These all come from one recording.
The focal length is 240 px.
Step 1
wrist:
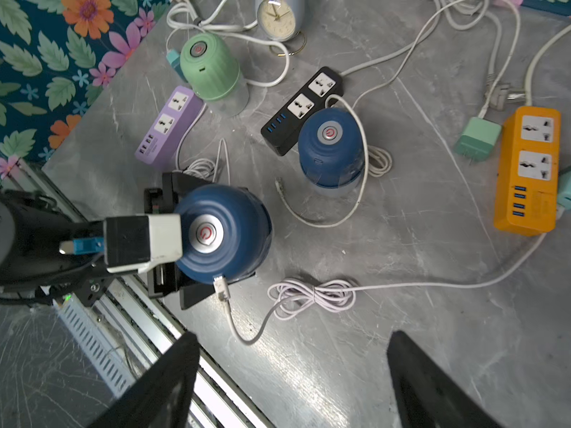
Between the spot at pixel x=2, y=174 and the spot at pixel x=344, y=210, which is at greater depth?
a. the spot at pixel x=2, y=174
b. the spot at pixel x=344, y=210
a.
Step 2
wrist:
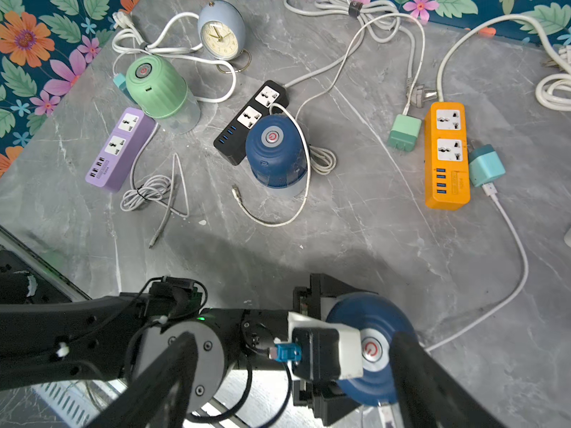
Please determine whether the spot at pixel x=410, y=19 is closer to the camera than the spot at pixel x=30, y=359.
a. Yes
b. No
b.
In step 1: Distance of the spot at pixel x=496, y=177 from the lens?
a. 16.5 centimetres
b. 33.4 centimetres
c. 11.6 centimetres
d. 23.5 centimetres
b.
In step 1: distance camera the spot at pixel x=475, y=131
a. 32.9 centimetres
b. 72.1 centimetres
a.
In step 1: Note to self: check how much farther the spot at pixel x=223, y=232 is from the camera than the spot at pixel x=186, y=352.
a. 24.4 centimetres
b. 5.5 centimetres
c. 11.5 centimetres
c.
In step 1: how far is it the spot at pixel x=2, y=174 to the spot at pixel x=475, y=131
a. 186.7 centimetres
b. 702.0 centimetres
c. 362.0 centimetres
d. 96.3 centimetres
d.
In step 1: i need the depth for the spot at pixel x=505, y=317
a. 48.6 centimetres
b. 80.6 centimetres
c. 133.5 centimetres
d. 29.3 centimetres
d.
